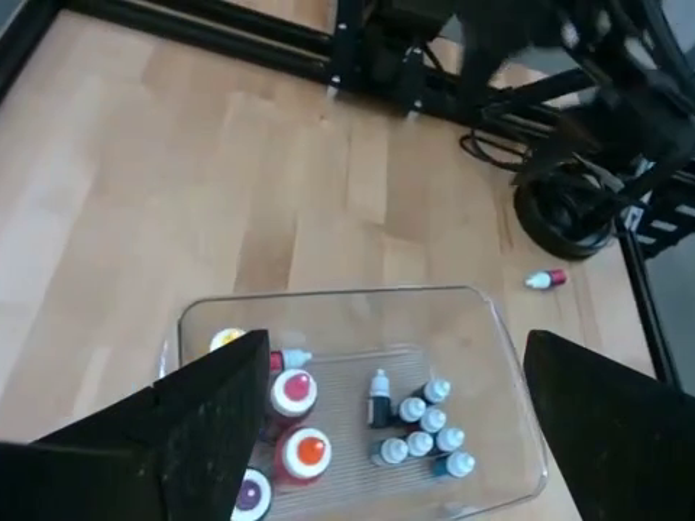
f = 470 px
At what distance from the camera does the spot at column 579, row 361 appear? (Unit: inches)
Approx. 3.3 inches.

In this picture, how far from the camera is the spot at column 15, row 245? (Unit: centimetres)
Approx. 38.7 centimetres.

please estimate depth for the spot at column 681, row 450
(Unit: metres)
Approx. 0.059 metres.

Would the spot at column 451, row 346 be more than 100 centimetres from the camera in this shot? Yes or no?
No.

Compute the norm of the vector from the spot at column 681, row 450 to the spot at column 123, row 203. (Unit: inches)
Approx. 18.0 inches.

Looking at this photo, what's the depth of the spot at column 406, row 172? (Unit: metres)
Approx. 0.560 metres.

